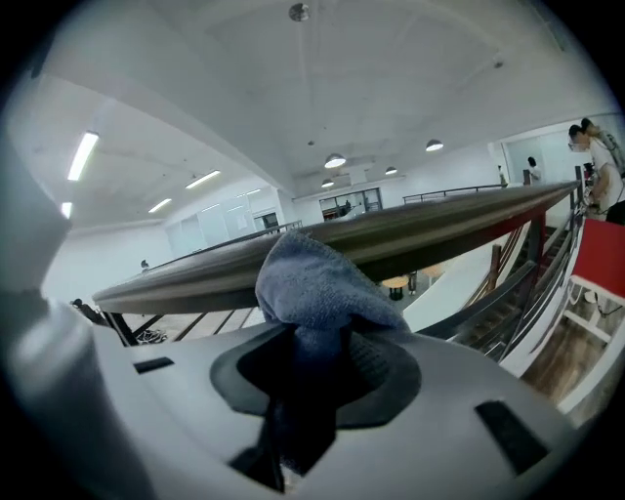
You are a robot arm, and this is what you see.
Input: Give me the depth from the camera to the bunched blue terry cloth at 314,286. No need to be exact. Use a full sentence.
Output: The camera sees the bunched blue terry cloth at 314,286 at a depth of 0.1 m.
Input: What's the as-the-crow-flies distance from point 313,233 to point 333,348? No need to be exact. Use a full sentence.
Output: A string stretched from point 313,233 to point 333,348 would measure 0.1 m.
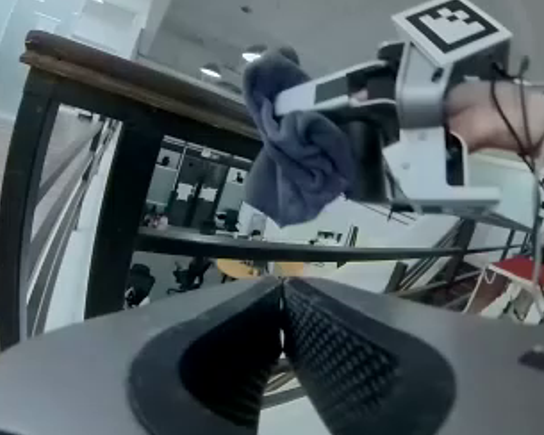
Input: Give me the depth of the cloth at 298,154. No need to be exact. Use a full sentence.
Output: The camera sees the cloth at 298,154 at a depth of 0.2 m.
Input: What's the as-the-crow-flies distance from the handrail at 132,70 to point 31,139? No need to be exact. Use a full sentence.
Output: A string stretched from the handrail at 132,70 to point 31,139 would measure 0.2 m.
